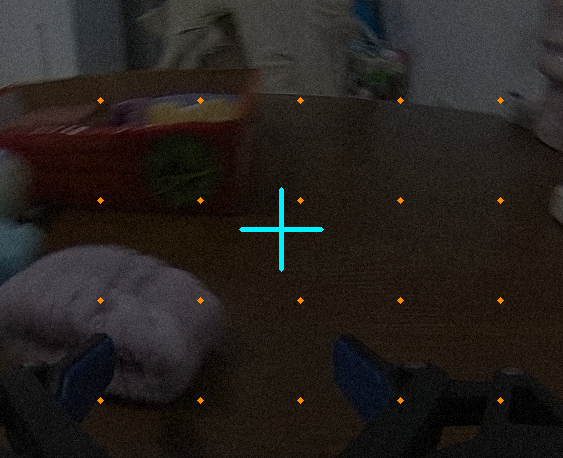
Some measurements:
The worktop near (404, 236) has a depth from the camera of 30.0 centimetres.
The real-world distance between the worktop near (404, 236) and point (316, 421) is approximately 16.4 centimetres.
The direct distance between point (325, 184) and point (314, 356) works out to 19.4 centimetres.
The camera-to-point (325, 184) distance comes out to 36.9 centimetres.
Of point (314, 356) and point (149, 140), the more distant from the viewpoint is point (149, 140).
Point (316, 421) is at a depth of 17.0 centimetres.
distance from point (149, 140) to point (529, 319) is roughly 26.3 centimetres
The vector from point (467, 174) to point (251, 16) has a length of 85.8 centimetres.
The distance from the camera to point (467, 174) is 40.5 centimetres.
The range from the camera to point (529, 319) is 22.4 centimetres.
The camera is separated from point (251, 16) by 105.8 centimetres.
